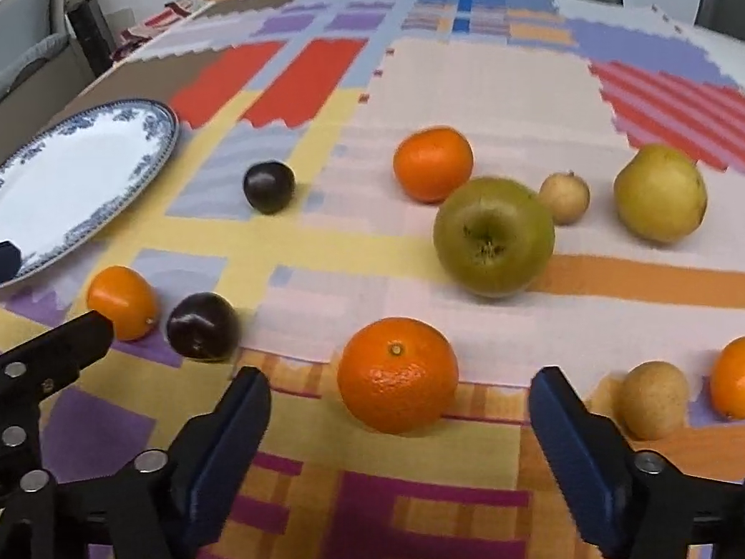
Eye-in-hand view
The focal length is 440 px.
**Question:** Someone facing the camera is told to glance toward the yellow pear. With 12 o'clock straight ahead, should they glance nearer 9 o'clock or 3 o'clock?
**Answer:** 9 o'clock

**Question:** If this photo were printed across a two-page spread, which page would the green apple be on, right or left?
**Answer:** Right

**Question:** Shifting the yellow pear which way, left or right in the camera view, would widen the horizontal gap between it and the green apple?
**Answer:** Right

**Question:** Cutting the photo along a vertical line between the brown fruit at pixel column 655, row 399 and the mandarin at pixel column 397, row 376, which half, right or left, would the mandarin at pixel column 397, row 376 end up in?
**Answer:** Left

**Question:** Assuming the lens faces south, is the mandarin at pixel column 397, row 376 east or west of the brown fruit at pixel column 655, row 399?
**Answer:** East

